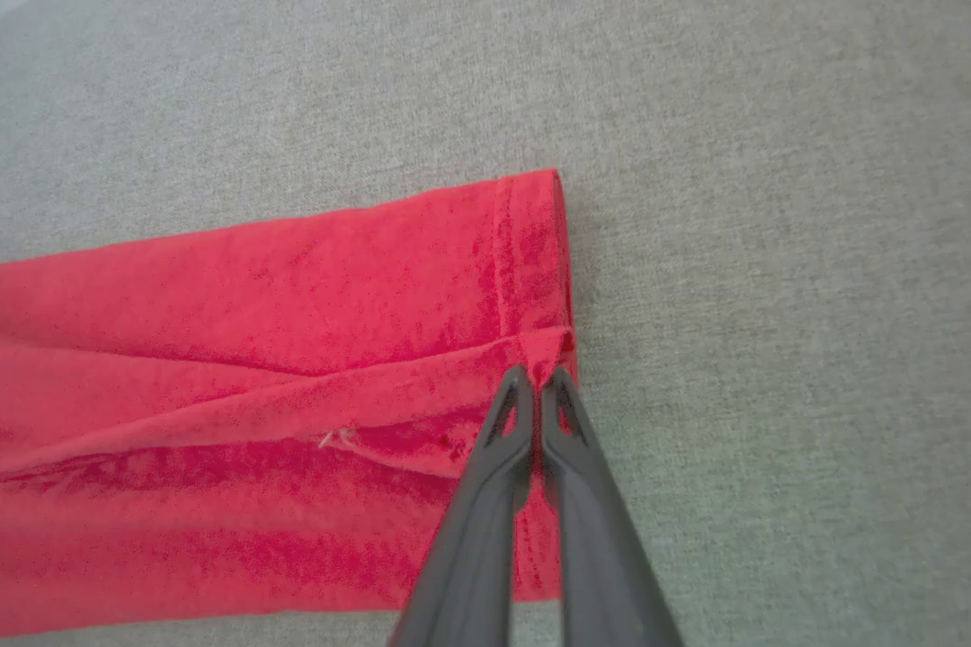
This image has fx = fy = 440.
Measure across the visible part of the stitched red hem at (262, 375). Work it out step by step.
Actual size ≈ 11.6 cm
Endpoints: (252, 223), (278, 611)
Size in pixels = √((278 - 252)² + (611 - 223)²) = 389 px
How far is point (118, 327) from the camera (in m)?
0.14
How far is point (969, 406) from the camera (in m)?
0.10
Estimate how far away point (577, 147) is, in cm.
13.8
